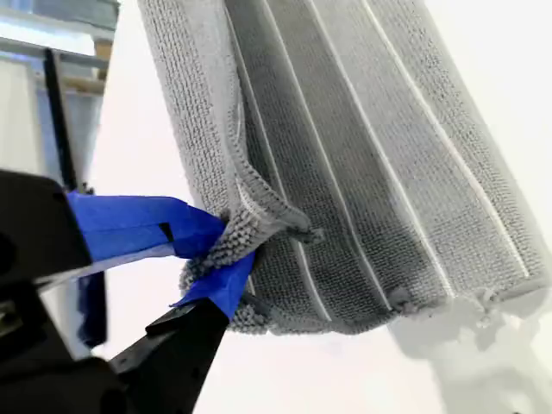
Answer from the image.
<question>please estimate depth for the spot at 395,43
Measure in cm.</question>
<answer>17.6 centimeters</answer>
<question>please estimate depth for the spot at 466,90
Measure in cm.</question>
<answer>16.2 centimeters</answer>
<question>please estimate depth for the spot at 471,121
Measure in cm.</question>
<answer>15.9 centimeters</answer>
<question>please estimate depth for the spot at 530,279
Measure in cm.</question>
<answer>14.5 centimeters</answer>
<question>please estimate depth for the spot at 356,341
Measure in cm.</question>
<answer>21.4 centimeters</answer>
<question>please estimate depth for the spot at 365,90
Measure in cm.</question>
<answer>18.4 centimeters</answer>
